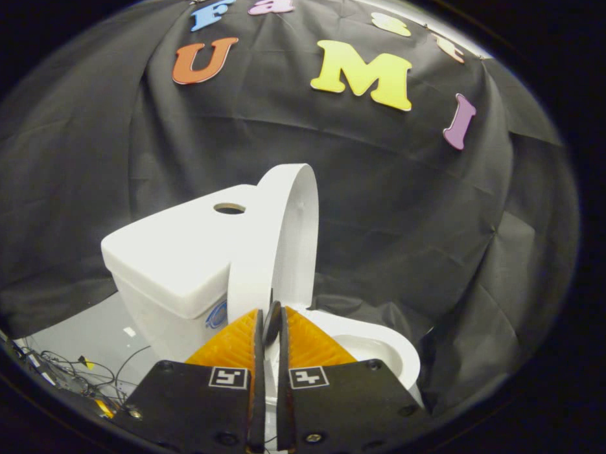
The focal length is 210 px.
Q1. Is point (x=343, y=121) more remote from the camera than the bowl at (x=377, y=349)?
A1. yes

Q2. Quick one: depth of point (x=407, y=244)? Roughly is fine.
A2. approx. 0.89 meters

Q3. From the camera, how far is point (x=378, y=159)? Roughly is fine.
A3. approx. 0.75 meters

Q4. Guess how far point (x=413, y=337) is from the lens. Roughly is fine.
A4. approx. 0.90 meters

Q5. Please tell me the depth of point (x=395, y=188) as seen from the camera. Roughly is fine.
A5. approx. 0.79 meters

Q6. Depth of point (x=404, y=295) from the viewer? Roughly is fine.
A6. approx. 0.97 meters

Q7. Estimate how far from the lens point (x=350, y=203) is. Roughly is fine.
A7. approx. 0.85 meters

